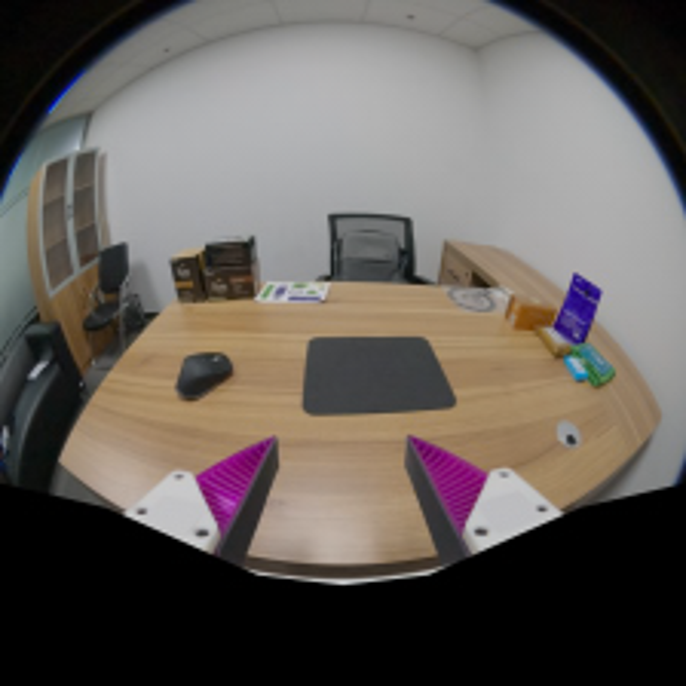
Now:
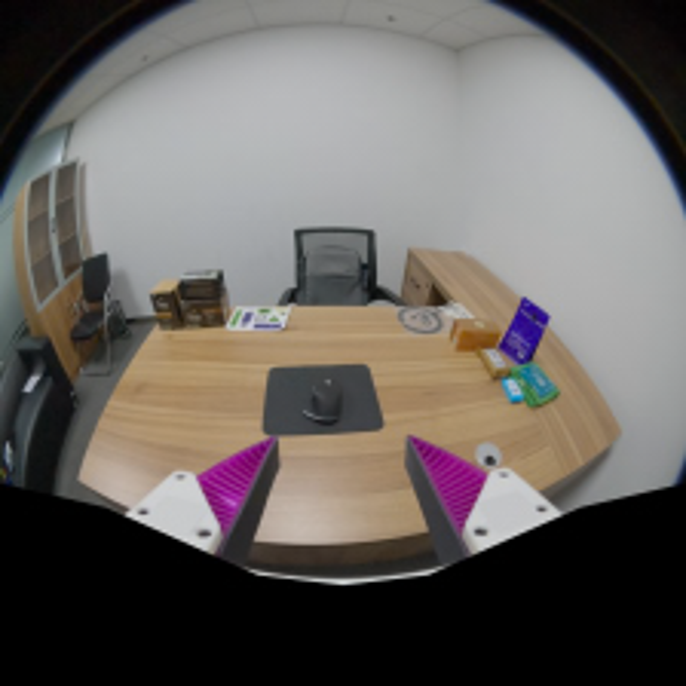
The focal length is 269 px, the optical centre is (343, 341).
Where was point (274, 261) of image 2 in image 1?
[303, 255]
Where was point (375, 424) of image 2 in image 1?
[444, 400]
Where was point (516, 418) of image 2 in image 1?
[583, 396]
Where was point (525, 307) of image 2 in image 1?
[577, 283]
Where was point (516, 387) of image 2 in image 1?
[578, 365]
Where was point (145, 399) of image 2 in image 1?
[152, 372]
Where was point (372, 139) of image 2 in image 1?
[402, 131]
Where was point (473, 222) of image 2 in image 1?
[506, 215]
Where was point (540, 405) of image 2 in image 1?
[602, 384]
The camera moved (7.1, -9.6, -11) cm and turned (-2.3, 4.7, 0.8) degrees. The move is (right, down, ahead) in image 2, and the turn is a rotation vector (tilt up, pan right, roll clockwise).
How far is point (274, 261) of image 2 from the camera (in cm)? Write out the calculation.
Match in image 1: (303, 255)
Lens distortion: small
With the camera's turn undone = (303, 255) rotated by (2.3, -4.7, -0.8) degrees = (278, 242)
Shift in y = 242 - 261 = -19 px
Pixels from centre = 242 - 341 = -99 px
Depth = (focal length · move down - pixels from centre · move ahead) / shift = (269 · (-9.6) - (-99) · (-11)) / (-19) = (-2582.4 - 1089) / (-19) = -3671.4 / (-19) = 193.2 cm
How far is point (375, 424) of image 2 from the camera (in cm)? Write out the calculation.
Match in image 1: (444, 400)
Lens distortion: too large to triangulate
Depth ≈ 54.9 cm
